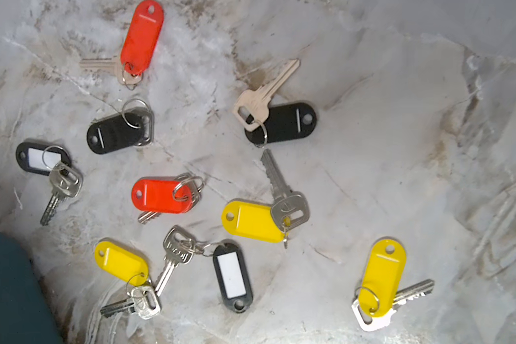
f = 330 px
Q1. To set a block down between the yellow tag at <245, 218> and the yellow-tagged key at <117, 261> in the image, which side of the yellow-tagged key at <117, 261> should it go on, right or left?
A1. Right.

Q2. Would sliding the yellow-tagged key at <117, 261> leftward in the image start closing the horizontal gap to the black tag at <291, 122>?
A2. No.

